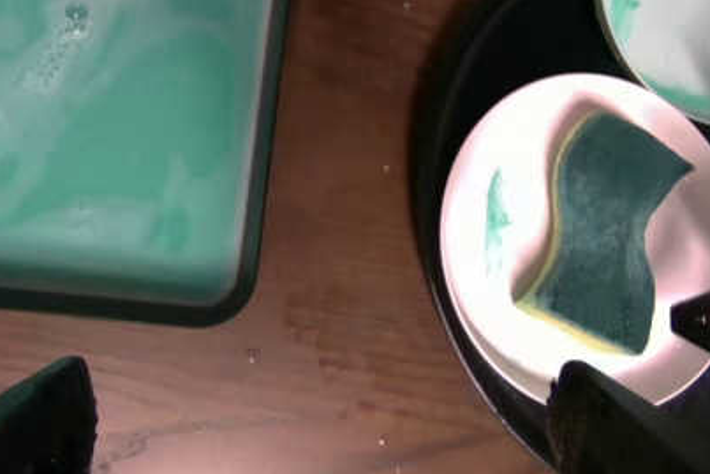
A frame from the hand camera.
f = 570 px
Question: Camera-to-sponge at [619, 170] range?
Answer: 30.0 cm

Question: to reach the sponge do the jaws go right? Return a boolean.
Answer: true

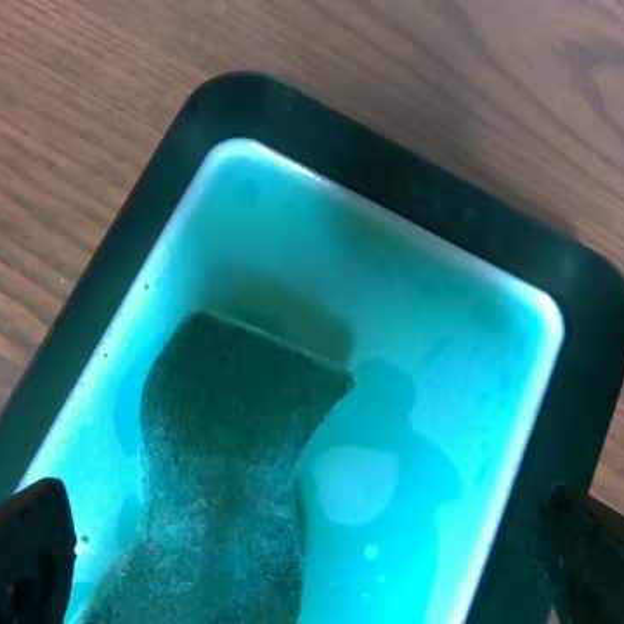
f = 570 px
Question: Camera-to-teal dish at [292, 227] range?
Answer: 23.0 cm

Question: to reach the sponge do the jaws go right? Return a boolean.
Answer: false

